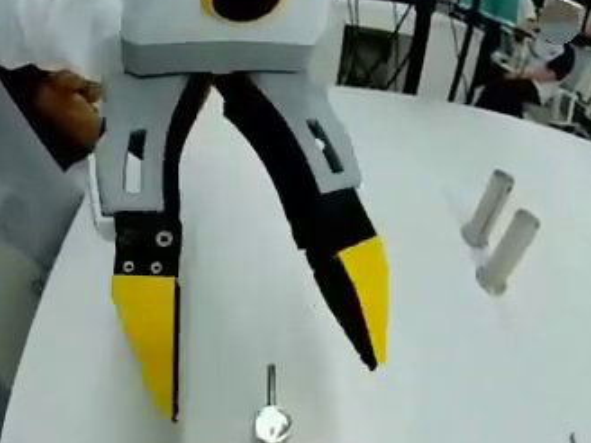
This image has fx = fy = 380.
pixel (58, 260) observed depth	236 mm
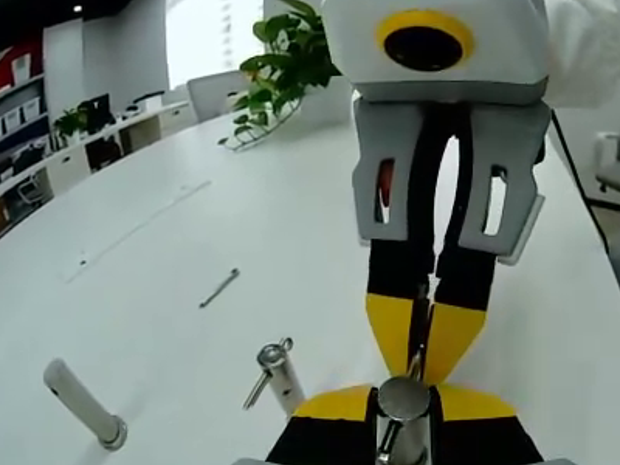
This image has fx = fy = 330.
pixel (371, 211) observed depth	133 mm
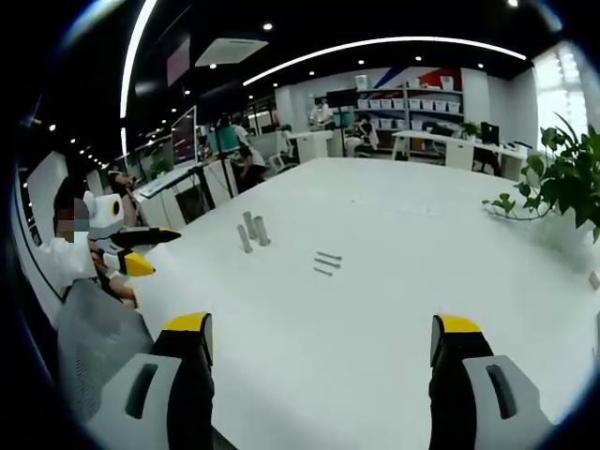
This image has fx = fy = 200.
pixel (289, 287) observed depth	316 mm
